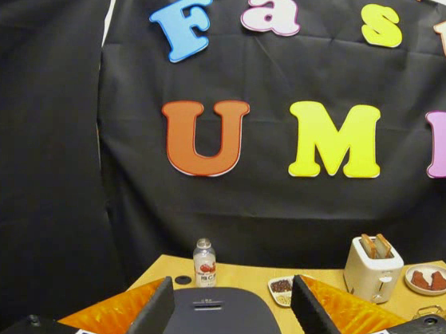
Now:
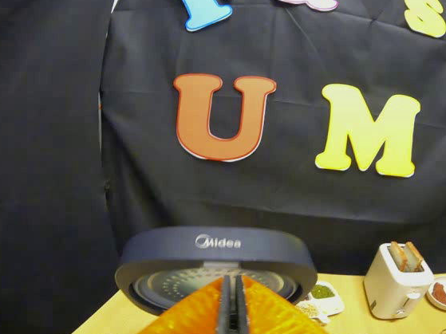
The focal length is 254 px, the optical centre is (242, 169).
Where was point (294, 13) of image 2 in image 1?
[261, 40]
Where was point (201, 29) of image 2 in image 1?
[182, 60]
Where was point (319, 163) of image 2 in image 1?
[292, 171]
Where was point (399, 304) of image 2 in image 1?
[374, 288]
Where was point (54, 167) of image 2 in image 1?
[61, 187]
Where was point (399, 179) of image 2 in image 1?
[366, 180]
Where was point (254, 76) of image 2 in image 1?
[231, 100]
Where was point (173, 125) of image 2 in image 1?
[164, 148]
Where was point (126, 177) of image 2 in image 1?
[124, 195]
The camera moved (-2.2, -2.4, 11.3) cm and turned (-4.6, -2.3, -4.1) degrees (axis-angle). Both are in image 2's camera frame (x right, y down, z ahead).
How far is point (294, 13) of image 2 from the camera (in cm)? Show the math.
Match in image 1: (261, 40)
Lens distortion: too large to triangulate
Depth ≈ 64.4 cm
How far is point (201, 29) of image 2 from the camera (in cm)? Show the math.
Match in image 1: (182, 60)
Lens distortion: too large to triangulate
Depth ≈ 69.3 cm
